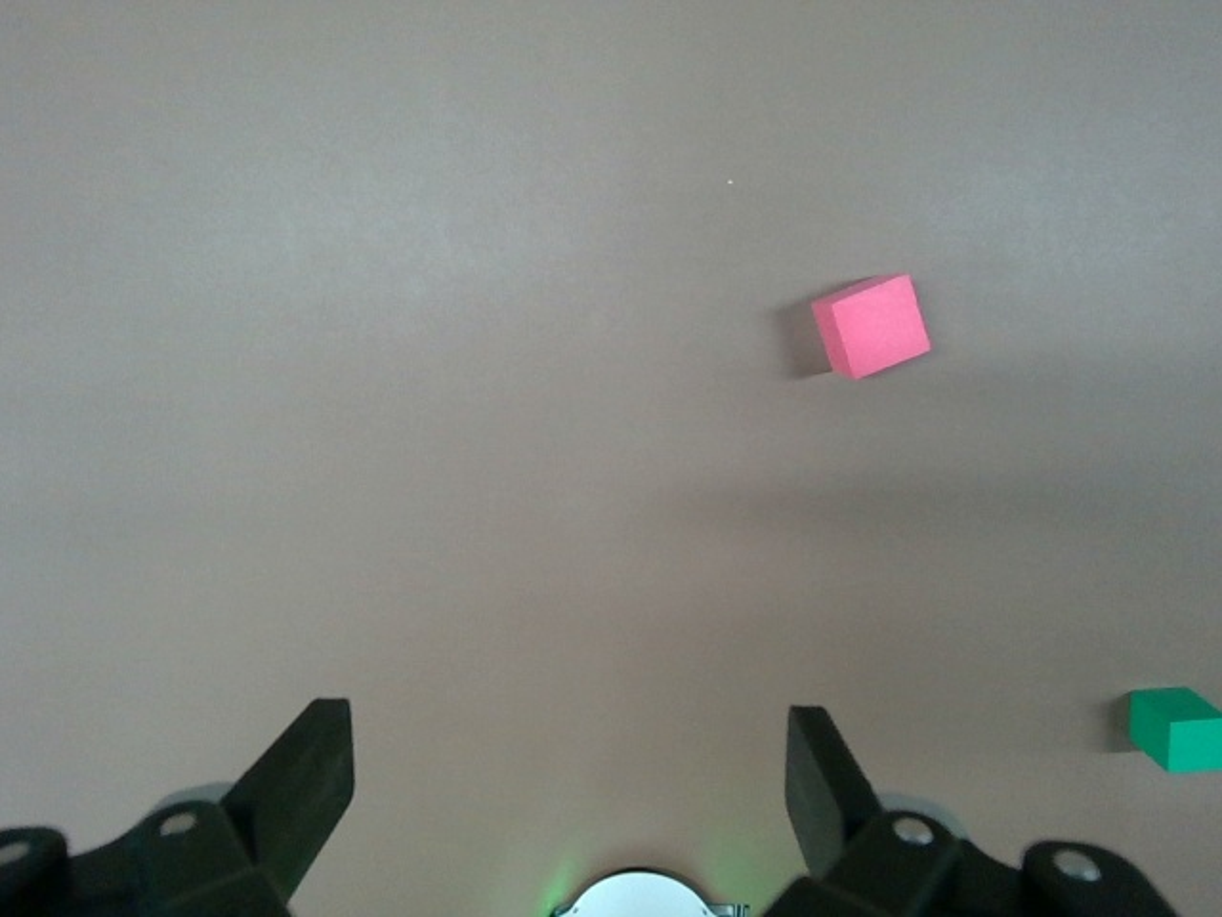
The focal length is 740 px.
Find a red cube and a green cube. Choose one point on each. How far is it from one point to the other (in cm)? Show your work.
Red cube: pixel (873, 325), depth ≈ 53.7 cm
Green cube: pixel (1179, 726), depth ≈ 61.5 cm
Difference across the image ≈ 42.8 cm
Depth difference = 61.5 - 53.7 = 7.8 cm
Total distance = √(difference across the image² + depth difference²) = √(42.8² + 7.8²) = 43.5 cm
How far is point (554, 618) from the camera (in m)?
0.660
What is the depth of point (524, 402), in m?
0.615
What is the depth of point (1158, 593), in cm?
64.1
